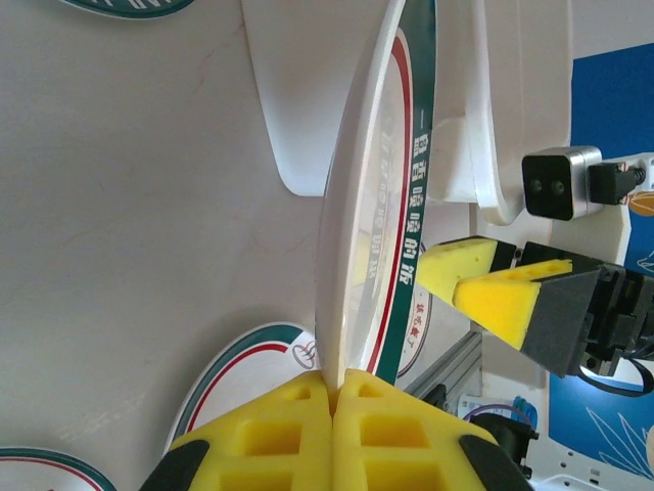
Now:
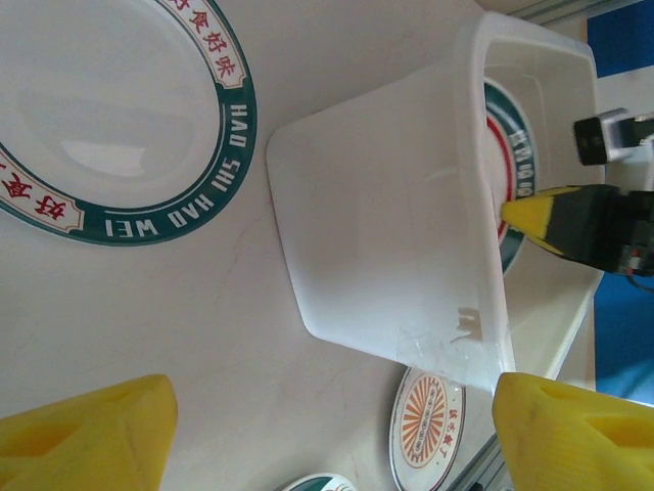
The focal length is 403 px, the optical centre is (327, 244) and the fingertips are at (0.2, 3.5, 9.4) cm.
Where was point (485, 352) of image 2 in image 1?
[468, 125]
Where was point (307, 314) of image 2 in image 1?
[281, 156]
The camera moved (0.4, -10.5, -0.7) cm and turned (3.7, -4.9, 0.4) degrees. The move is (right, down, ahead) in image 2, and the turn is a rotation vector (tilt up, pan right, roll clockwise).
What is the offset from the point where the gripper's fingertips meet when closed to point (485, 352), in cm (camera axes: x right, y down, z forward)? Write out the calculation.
Same point in image 1: (468, 125)
Lens distortion: small
Without the rotation = (468, 125) rotated by (-3.7, 4.9, -0.4) degrees = (504, 148)
Disparity in y = 148 - 352 = -204 px
Pixels from centre = 148 - 244 = -96 px
Depth = (focal length × move down - pixels from centre × move ahead) / disparity = (403 × (-10.5) - (-96) × (-0.7)) / (-204) = (-4231.5 - 67.2) / (-204) = -4298.7 / (-204) = 21.1 cm
Right of the camera = (x - centre x) × depth / focal length = (485 - 327) × 21.1 / 403 = 8.3 cm
Down from the camera = (y - centre y) × depth / focal length = (352 - 244) × 21.1 / 403 = 5.7 cm
From the fingertips = (right, down, depth) - fingertips = (8.3, 5.7, 21.1) - (0.2, 3.5, 9.4) = (8.1, 2.2, 11.7) cm
Between the fingers? no
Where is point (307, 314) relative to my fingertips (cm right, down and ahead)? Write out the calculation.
Same point in image 1: (281, 156)
Lens distortion: small
Without the rotation = (281, 156) rotated by (-3.7, 4.9, -0.4) degrees = (315, 184)
Disparity in y = 184 - 314 = -130 px
Pixels from centre = 184 - 244 = -60 px
Depth = (focal length × move down - pixels from centre × move ahead) / disparity = (403 × (-10.5) - (-60) × (-0.7)) / (-130) = (-4231.5 - 42) / (-130) = -4273.5 / (-130) = 32.9 cm
Right of the camera = (x - centre x) × depth / focal length = (307 - 327) × 32.9 / 403 = -1.6 cm
Down from the camera = (y - centre y) × depth / focal length = (314 - 244) × 32.9 / 403 = 5.7 cm
From the fingertips = (right, down, depth) - fingertips = (-1.6, 5.7, 32.9) - (0.2, 3.5, 9.4) = (-1.8, 2.2, 23.5) cm
Between the fingers? no
